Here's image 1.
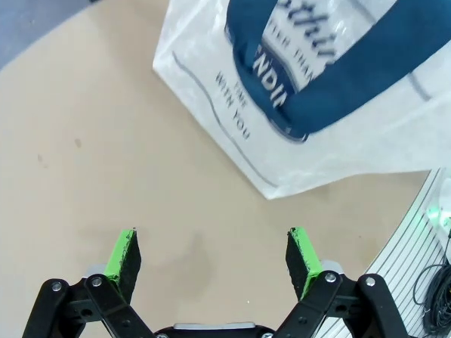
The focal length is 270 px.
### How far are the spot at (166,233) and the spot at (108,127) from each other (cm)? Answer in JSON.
{"value_cm": 15.7}

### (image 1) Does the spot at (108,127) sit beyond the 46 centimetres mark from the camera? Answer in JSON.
{"value": false}

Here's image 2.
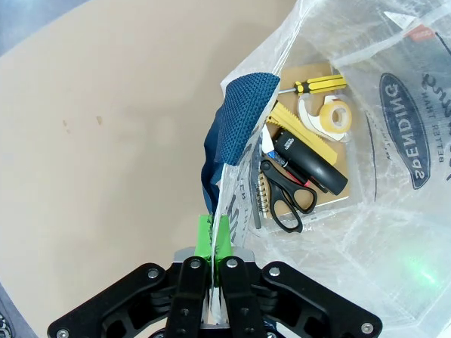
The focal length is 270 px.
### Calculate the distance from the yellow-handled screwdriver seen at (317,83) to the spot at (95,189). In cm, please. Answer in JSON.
{"value_cm": 35.3}

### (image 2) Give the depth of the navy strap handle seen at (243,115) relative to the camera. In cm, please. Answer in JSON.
{"value_cm": 13.3}

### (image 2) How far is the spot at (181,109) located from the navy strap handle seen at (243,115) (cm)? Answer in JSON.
{"value_cm": 25.8}

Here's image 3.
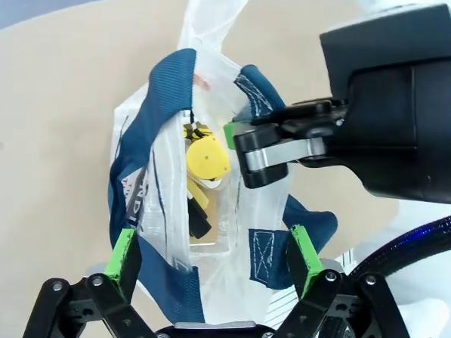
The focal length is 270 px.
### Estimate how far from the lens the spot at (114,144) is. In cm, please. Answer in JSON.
{"value_cm": 38.0}

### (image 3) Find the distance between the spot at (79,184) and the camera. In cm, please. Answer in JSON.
{"value_cm": 36.1}

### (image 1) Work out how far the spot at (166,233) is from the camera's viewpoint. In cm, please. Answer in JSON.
{"value_cm": 32.4}

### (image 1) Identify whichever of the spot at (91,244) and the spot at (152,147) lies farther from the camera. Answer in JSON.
{"value": "spot at (152,147)"}

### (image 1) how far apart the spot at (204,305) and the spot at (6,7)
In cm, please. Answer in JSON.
{"value_cm": 192.4}

